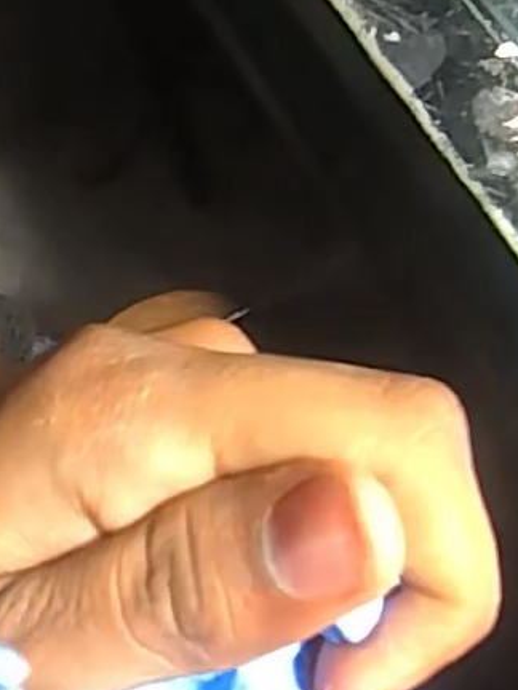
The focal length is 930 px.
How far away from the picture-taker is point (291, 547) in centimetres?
11.5

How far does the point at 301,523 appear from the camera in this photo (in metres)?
0.115

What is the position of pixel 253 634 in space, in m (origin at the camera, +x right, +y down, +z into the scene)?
(0.000, 0.037, 0.122)

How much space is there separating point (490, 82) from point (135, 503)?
0.546 feet

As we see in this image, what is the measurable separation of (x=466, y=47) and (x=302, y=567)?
17.9 centimetres

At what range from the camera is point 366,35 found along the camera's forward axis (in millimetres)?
252

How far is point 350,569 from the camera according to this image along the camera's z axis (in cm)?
11.2

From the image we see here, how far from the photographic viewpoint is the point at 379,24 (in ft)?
0.825

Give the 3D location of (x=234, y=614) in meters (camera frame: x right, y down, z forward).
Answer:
(-0.003, 0.034, 0.121)

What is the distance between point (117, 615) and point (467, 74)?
0.177 metres

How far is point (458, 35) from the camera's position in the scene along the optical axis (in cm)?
24.9

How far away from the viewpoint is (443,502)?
12.3 centimetres

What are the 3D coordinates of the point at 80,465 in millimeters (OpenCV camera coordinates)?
(-23, 16, 128)

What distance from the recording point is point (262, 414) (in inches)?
4.87

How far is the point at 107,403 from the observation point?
0.421 ft

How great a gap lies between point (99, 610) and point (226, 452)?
0.084ft

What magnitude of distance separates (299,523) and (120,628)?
0.029 m
